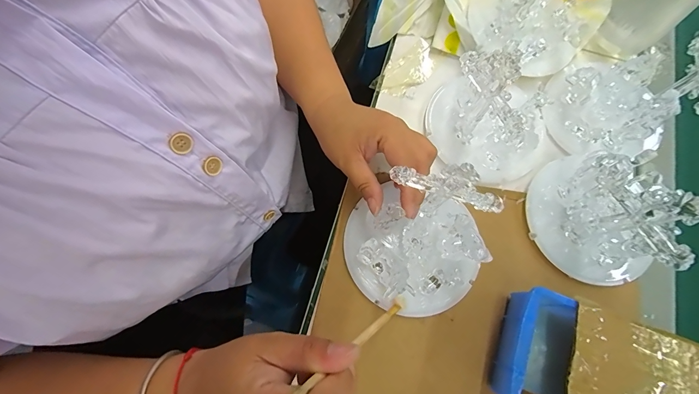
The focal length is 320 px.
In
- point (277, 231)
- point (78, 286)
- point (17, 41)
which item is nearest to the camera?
point (17, 41)

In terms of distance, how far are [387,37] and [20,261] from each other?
1.288ft

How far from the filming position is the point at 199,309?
1.114 feet

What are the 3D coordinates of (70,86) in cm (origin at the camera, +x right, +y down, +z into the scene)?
(-13.3, -5.3, 15.2)

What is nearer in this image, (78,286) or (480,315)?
(78,286)

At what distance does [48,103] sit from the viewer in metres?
0.148

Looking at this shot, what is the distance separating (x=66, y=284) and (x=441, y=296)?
0.270 metres

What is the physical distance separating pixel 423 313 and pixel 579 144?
0.252 m

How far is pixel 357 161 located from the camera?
0.280 meters

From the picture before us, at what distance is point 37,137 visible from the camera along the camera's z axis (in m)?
0.146

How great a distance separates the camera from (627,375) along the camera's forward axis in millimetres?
237

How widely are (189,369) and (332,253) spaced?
149mm

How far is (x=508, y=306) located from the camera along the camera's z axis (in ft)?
0.976

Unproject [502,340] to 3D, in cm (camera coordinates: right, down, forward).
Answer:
(13.6, 12.7, 28.2)

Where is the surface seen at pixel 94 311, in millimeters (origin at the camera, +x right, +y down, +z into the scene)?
(-151, 68, 188)

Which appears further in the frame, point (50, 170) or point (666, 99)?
point (666, 99)

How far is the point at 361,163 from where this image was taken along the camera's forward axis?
0.921ft

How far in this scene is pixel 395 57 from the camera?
0.387 m

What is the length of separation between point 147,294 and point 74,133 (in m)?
0.109

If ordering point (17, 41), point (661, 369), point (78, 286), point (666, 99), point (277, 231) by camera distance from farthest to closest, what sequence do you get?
point (277, 231)
point (666, 99)
point (661, 369)
point (78, 286)
point (17, 41)

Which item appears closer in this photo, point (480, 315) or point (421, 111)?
point (480, 315)

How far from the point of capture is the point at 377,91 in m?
0.368

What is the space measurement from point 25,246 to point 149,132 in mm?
78
